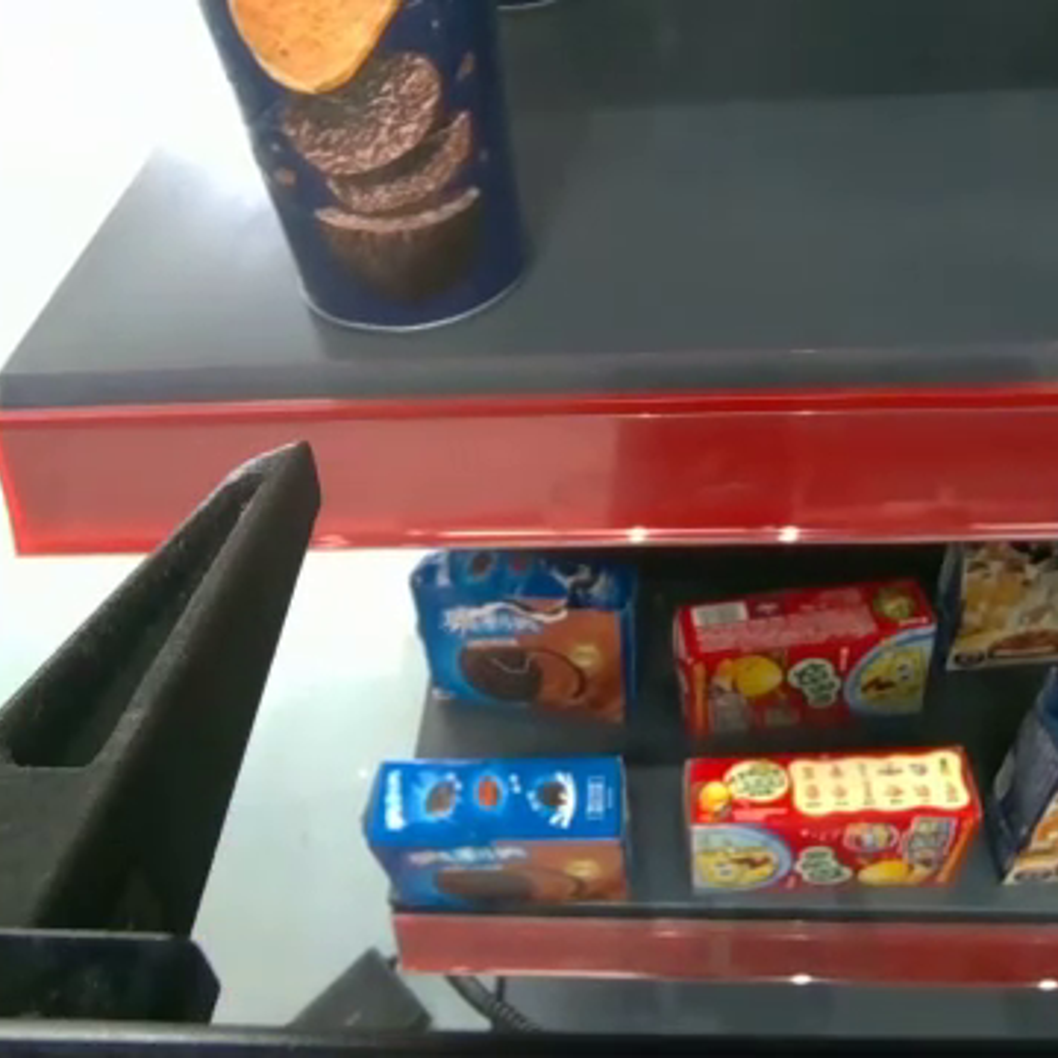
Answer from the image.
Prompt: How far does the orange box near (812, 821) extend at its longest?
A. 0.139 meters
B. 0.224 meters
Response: A

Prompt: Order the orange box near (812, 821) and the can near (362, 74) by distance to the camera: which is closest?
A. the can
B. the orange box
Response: A

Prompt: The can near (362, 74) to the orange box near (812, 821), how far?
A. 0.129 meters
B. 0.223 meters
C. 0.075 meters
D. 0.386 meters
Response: D

